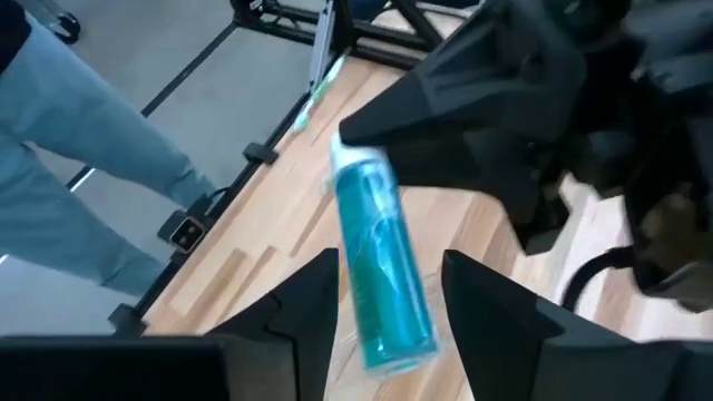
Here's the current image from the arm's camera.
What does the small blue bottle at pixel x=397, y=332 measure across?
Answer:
2.0 centimetres
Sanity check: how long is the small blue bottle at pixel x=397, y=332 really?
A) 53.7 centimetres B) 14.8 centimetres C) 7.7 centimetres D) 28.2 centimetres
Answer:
C
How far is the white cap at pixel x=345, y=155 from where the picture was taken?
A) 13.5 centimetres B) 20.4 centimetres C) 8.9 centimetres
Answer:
A
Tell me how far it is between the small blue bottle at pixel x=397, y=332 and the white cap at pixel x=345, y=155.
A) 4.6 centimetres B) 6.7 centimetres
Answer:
B
